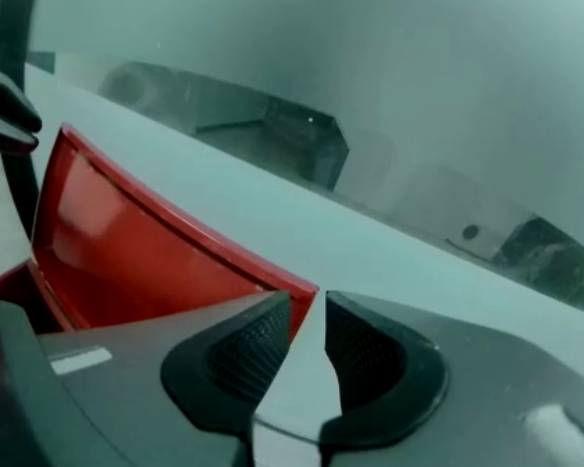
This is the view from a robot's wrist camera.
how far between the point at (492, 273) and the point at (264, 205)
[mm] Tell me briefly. Looks like 153 millimetres.
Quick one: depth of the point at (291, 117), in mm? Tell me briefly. About 98 millimetres.
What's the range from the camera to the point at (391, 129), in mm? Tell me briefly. It's 84 millimetres away.
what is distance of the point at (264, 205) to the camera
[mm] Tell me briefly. Estimated at 133 millimetres.
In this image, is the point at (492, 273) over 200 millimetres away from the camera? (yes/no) No.
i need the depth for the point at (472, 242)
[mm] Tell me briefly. 97 millimetres.
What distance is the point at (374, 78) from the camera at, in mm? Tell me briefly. Close to 74 millimetres.
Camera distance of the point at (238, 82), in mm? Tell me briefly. About 97 millimetres from the camera.
